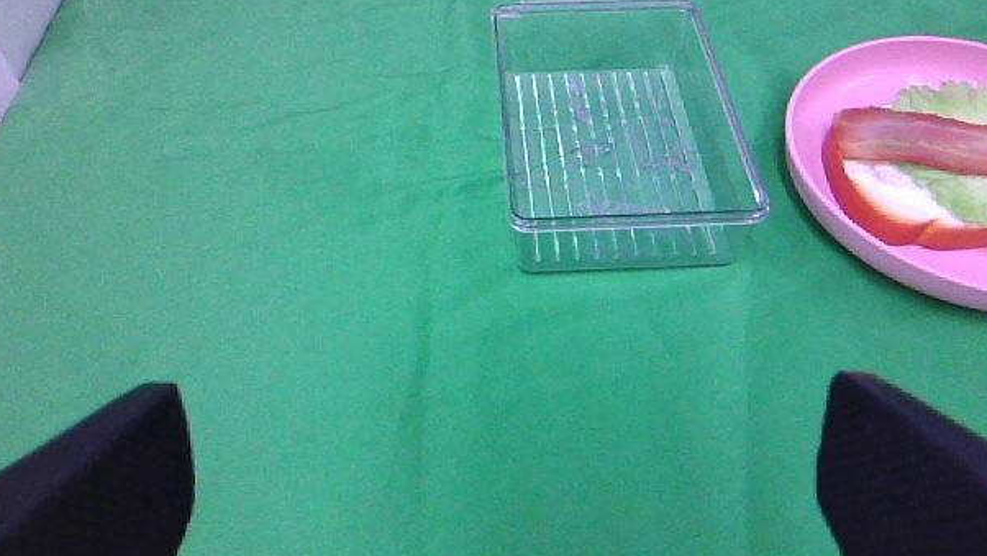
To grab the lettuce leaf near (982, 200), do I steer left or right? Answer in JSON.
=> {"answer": "right"}
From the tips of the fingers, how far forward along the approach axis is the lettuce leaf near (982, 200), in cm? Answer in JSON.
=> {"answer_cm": 31.6}
